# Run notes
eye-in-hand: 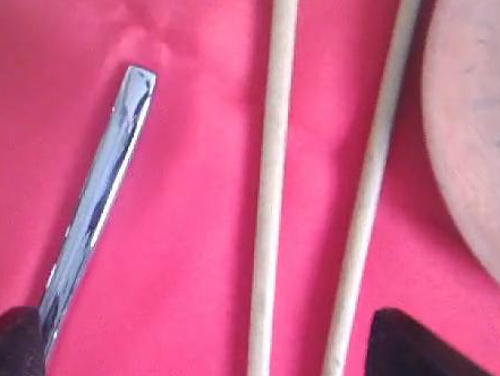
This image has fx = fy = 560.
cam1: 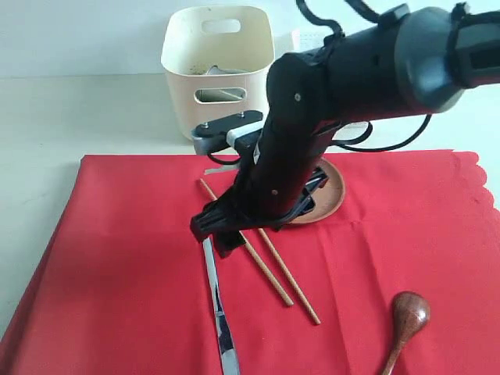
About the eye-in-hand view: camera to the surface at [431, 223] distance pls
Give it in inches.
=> 6.5
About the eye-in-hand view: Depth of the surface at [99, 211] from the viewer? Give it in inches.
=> 6.8
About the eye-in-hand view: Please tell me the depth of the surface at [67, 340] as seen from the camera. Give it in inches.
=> 7.0
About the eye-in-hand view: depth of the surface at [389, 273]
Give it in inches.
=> 6.6
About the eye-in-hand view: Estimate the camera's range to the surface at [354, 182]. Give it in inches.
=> 6.6
